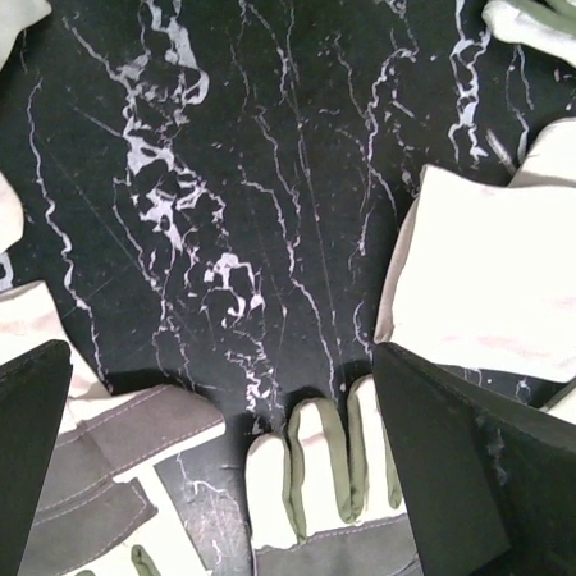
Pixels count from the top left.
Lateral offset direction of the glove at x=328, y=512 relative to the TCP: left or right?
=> The glove at x=328, y=512? right.
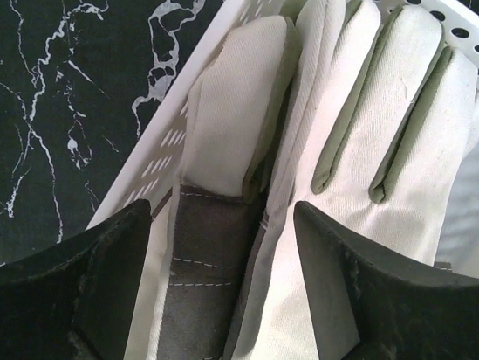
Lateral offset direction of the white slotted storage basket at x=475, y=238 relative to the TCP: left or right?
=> The white slotted storage basket at x=475, y=238? right.
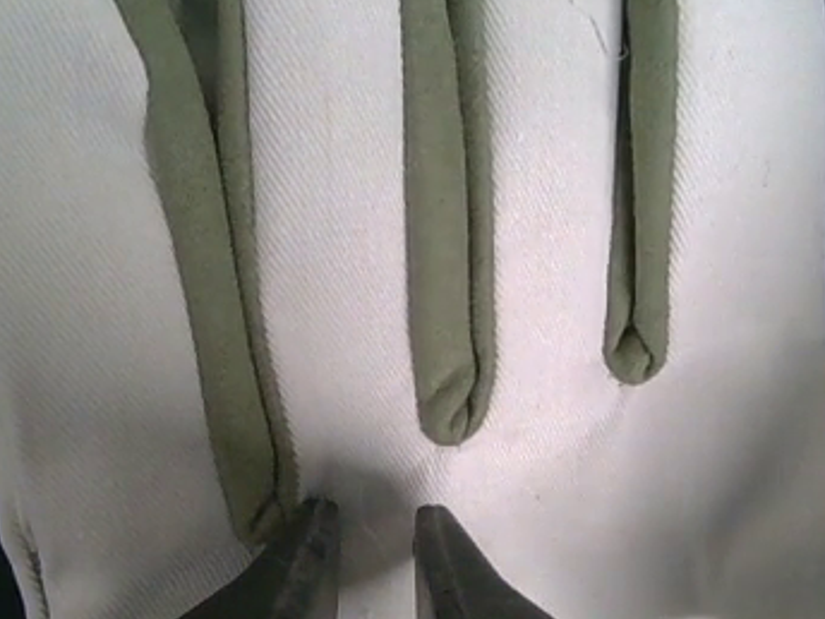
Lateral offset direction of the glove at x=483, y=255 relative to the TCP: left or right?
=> The glove at x=483, y=255? right.
